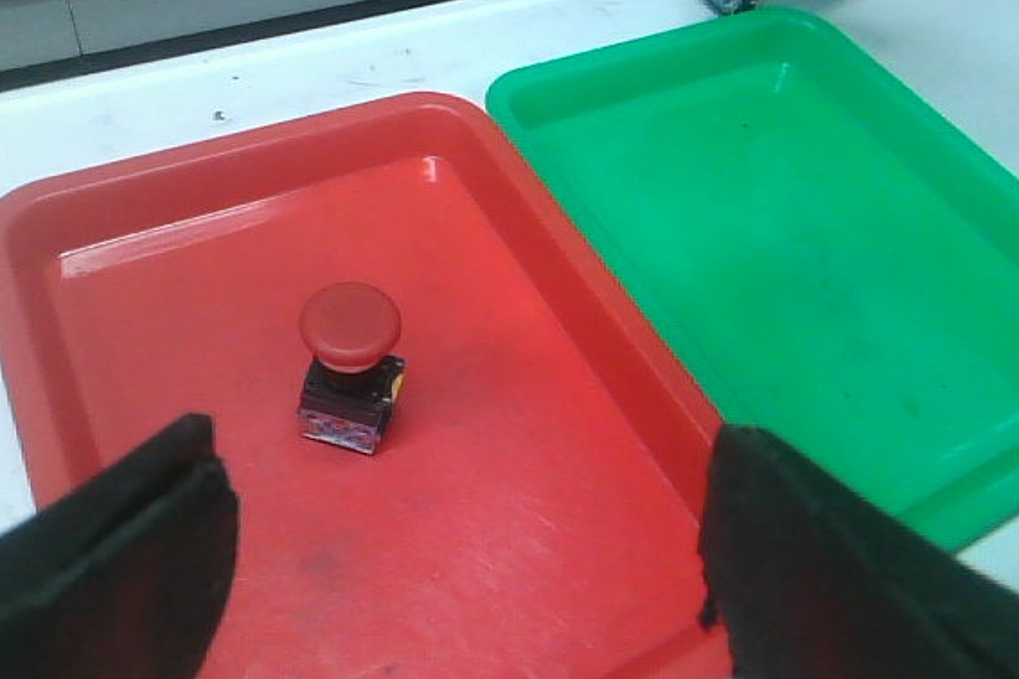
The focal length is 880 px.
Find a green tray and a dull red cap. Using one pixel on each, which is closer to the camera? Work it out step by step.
Green tray: pixel (836, 261), depth ≈ 48.7 cm
Dull red cap: pixel (349, 324), depth ≈ 33.0 cm
Compare the depths: 33.0 < 48.7
Answer: dull red cap
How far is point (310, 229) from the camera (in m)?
0.457
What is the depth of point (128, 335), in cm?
40.3
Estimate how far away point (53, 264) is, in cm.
42.1
